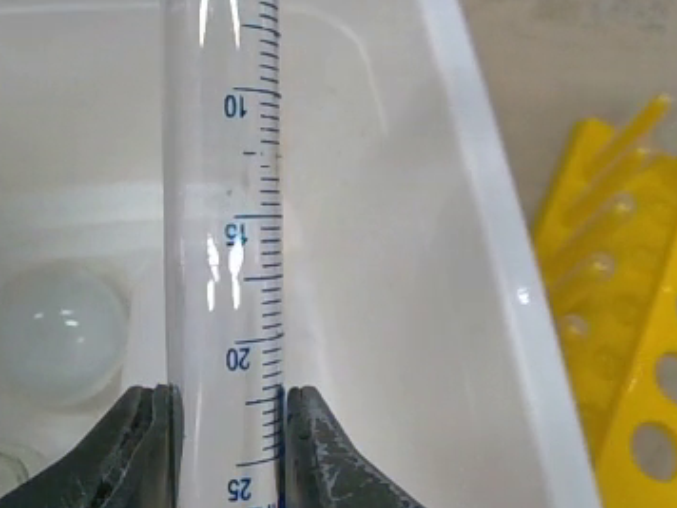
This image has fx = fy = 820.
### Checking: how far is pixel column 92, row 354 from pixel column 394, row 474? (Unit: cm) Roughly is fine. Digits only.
14

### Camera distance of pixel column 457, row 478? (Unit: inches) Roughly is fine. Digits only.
10

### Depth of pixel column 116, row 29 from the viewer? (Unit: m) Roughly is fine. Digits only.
0.30

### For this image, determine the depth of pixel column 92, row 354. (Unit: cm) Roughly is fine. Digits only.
35

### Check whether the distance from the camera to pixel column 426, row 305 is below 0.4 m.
yes

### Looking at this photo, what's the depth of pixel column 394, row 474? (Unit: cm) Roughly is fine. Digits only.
31

